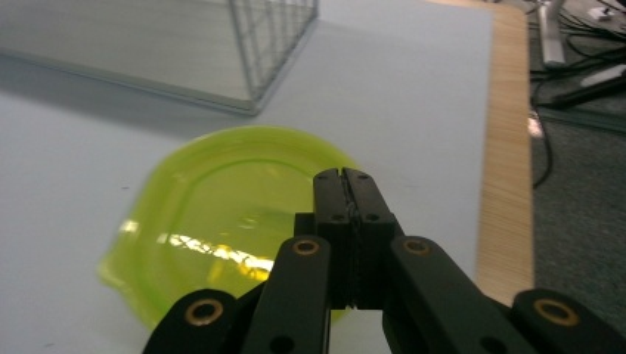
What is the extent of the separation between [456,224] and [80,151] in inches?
10.93

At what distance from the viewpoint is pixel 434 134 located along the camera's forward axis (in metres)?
0.244

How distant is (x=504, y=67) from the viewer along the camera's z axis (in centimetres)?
29.5

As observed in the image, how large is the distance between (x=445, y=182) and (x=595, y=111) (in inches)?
48.98

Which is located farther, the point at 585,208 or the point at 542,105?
the point at 542,105

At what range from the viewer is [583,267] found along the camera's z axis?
0.776 m

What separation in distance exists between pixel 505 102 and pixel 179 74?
27.7 centimetres

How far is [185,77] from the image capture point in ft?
0.882

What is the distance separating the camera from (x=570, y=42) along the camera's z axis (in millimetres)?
1292

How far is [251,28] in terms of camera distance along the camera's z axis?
0.309m

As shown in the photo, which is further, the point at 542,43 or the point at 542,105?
the point at 542,43

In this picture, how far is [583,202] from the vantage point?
2.884 ft

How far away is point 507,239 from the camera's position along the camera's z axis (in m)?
0.197

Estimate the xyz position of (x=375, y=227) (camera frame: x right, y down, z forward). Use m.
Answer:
(0.015, 0.012, 0.076)

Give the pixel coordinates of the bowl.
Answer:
(222, 205)

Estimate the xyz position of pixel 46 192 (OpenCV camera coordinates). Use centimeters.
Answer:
(-18.8, 1.1, 22.5)

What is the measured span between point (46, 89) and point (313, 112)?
0.814ft

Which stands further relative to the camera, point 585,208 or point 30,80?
point 585,208
